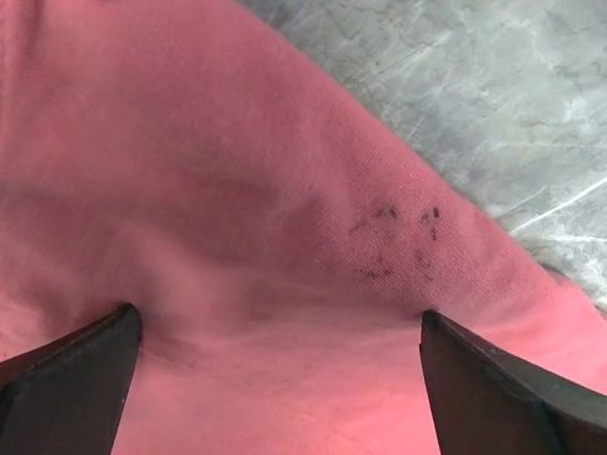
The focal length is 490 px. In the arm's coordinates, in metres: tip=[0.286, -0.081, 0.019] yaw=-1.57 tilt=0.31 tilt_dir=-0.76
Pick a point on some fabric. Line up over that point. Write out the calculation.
Fabric: pixel (117, 140)
Spot straight below the gripper: (277, 317)
Gap right in the image ≈ -0.035 m
Gap up in the image ≈ 0.059 m
Image right, in the arm's axes = (cos(yaw), sin(yaw)) = (cos(-1.57), sin(-1.57)) = (0.001, -1.000)
Image up, in the arm's axes = (-sin(yaw), cos(yaw)) = (1.000, 0.001)
Move = gap right * image right + gap up * image up = -0.035 * (0.001, -1.000) + 0.059 * (1.000, 0.001) = (0.059, 0.035) m
Target = tip + move = (0.286, -0.081) + (0.059, 0.035) = (0.345, -0.046) m
Distance to move = sqrt(0.059^2 + 0.035^2) = 0.069 m
Already lined up (within 0.02 m)? 0.069 >= 0.02, so no
